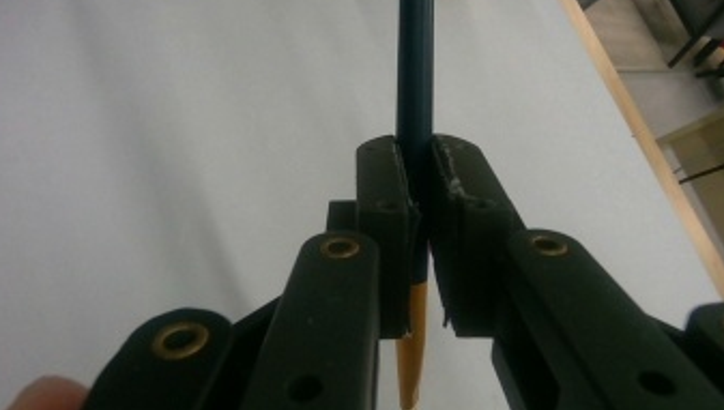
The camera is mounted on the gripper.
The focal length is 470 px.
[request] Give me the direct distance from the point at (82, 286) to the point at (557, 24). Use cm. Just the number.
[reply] 38
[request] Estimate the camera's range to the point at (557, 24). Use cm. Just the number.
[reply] 37
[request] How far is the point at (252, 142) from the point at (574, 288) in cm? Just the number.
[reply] 14
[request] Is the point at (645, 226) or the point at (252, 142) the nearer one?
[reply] point at (252, 142)
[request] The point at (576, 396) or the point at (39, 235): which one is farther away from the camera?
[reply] point at (39, 235)
